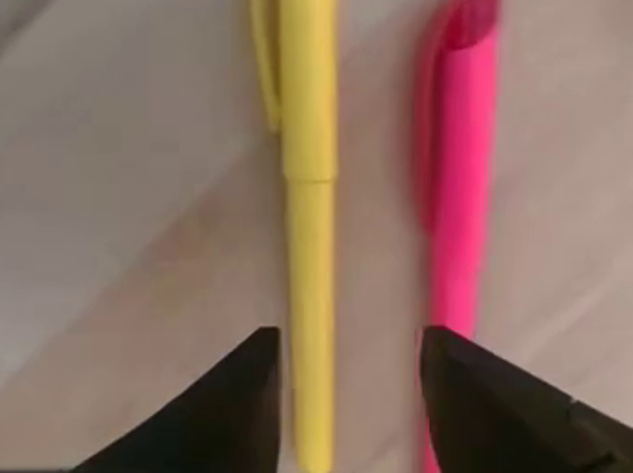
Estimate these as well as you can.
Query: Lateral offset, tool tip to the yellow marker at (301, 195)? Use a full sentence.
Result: The side offset from the fingertips to the yellow marker at (301, 195) works out to 1.0 cm to the left.
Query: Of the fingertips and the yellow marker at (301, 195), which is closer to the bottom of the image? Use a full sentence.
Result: The fingertips are closer to the bottom edge than the yellow marker at (301, 195).
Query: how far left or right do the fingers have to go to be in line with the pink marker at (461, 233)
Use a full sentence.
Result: Measured left/right from the fingertips, the pink marker at (461, 233) sits 2.5 cm to the right.
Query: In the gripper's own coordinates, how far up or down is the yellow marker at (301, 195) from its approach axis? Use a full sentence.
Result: Relative to where the jaws point in the wrist view, the yellow marker at (301, 195) is 2.5 cm up.
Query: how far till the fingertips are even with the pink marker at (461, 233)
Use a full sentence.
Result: To be level with the pink marker at (461, 233), the gripper must still advance 3.0 cm.
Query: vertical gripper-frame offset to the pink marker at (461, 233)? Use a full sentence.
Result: In the wrist camera image, the vertical offset of the pink marker at (461, 233) from the gripper's pointing line is 1.4 cm up.
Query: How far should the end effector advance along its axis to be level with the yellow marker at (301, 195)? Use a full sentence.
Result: For the fingertips to be even with the yellow marker at (301, 195), the arm must advance 2.4 cm.
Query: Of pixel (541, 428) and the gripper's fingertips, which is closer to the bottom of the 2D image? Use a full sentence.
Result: Pixel (541, 428) is closer to the bottom edge than the gripper's fingertips.
